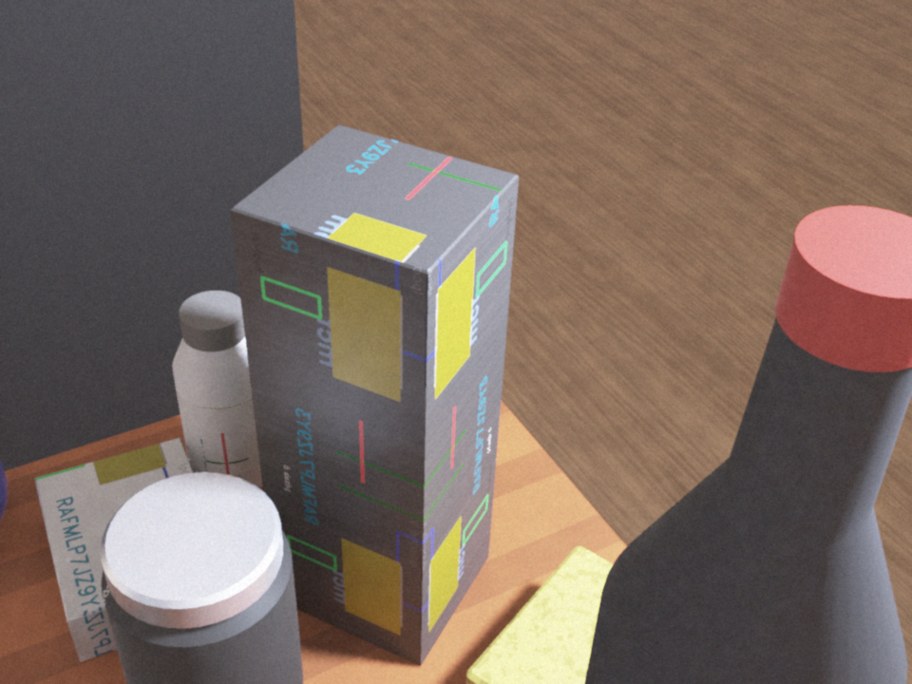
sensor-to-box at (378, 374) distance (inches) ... 14.9
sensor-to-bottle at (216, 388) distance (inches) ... 19.8
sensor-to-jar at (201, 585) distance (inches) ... 14.8
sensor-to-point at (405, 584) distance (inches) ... 17.5
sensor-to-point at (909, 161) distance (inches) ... 97.6
